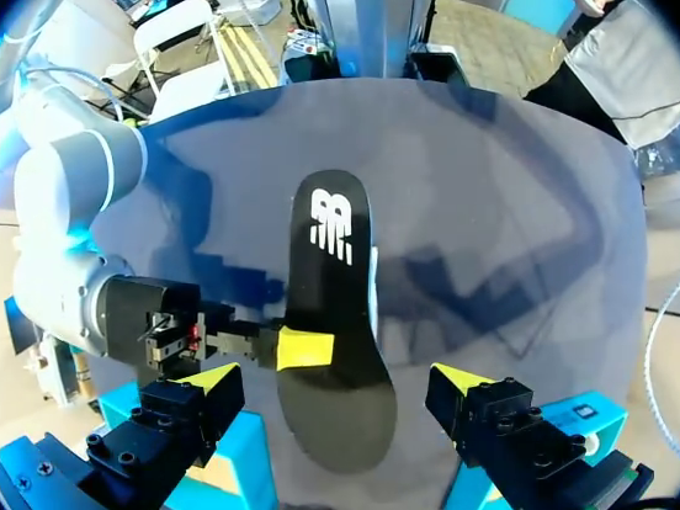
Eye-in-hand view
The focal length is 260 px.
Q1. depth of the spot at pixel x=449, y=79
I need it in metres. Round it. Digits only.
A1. 0.82

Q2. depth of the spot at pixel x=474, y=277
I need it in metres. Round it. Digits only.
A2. 0.38

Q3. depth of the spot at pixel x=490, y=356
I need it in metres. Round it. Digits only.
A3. 0.37

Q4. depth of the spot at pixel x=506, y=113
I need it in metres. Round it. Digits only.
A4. 0.38

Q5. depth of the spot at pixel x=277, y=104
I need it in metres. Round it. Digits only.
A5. 0.43

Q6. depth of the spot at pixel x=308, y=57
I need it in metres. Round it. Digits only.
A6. 0.86

